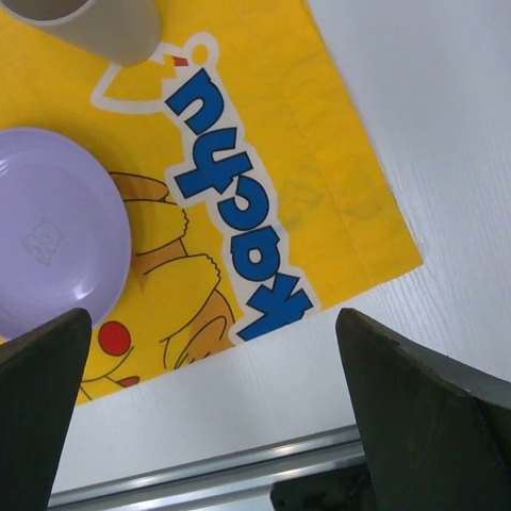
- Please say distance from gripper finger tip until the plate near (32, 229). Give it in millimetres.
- About 310 mm.
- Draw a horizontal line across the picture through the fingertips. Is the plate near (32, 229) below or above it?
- Above.
